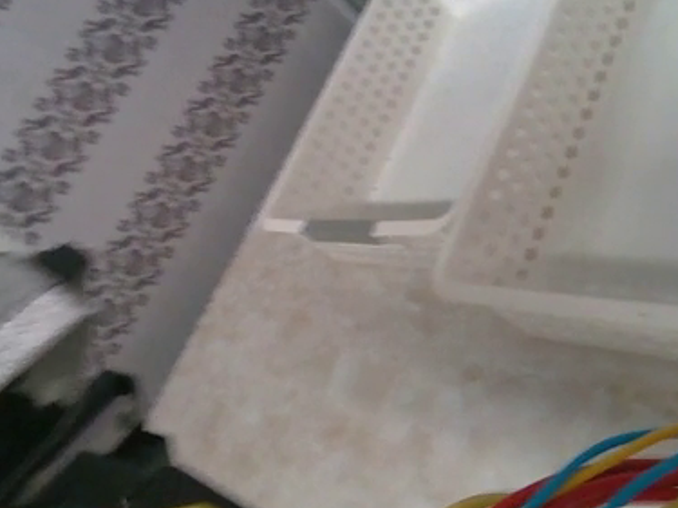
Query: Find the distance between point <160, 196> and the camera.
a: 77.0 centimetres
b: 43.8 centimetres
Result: a
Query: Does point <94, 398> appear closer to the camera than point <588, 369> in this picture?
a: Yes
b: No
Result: a
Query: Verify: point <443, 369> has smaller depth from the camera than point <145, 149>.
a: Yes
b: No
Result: a
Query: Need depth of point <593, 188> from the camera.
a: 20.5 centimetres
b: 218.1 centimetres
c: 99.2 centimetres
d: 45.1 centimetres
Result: d
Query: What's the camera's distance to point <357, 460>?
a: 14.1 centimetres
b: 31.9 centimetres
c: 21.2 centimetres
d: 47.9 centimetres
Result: d
